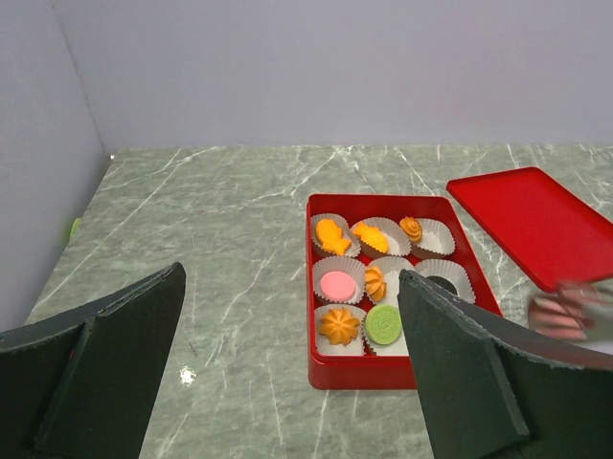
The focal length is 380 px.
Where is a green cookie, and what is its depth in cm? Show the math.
Pixel: (381, 324)
Edge pixels: (383, 304), (383, 344)
Size in the image = 344 - 304 = 40 px
True size: about 4.4 cm
Distance = focal length * true size / size in the image = 380 * 4.4 / 40 = 41.8 cm
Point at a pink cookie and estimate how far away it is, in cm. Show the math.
Pixel: (337, 284)
Edge pixels: (321, 286), (354, 286)
Size in the image = 354 - 321 = 33 px
True size: about 4.2 cm
Distance = focal length * true size / size in the image = 380 * 4.2 / 33 = 48.4 cm
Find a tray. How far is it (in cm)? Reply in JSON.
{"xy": [556, 238], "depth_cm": 55.9}
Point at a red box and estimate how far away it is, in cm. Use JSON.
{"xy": [369, 372], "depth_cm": 35.9}
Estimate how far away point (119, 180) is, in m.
0.631
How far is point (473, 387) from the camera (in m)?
0.084
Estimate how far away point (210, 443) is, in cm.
34.3
